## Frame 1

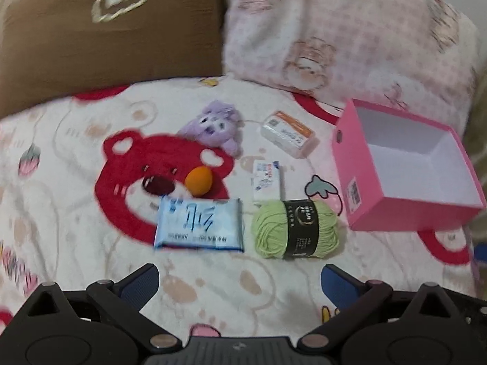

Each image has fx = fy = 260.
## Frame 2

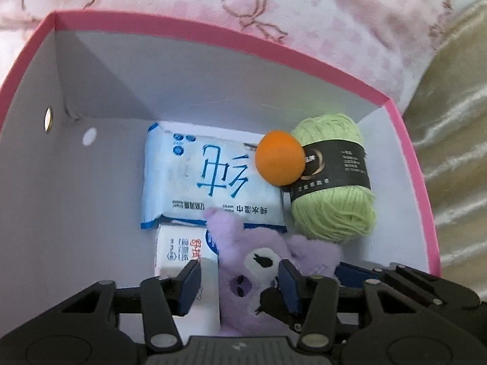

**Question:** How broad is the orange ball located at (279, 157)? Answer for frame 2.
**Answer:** 0.039 metres

